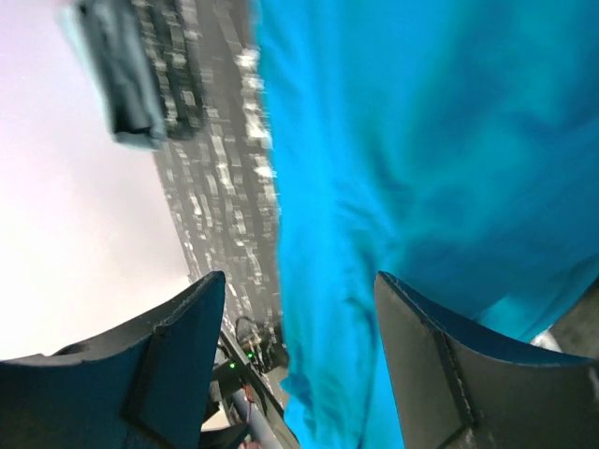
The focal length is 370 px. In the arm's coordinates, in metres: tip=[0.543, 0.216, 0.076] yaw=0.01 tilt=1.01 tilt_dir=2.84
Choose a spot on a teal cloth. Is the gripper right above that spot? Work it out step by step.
Teal cloth: at (435, 122)
Spot straight below the gripper: (393, 233)
Error right in the picture ≈ 0.012 m
Error up in the picture ≈ 0.057 m
Picture right, in the arm's axes = (cos(yaw), sin(yaw)) = (cos(0.01), sin(0.01)) = (1.000, 0.010)
Picture up, in the arm's axes = (-sin(yaw), cos(yaw)) = (-0.010, 1.000)
Move = error right × picture right + error up × picture up = 0.012 × (1.000, 0.010) + 0.057 × (-0.010, 1.000) = (0.011, 0.057) m
Target = tip + move = (0.543, 0.216) + (0.011, 0.057) = (0.554, 0.273) m
Distance to move = √(0.011² + 0.057²) = 0.058 m
Lined up (within 0.02 m)? 0.058 ≥ 0.02, so no
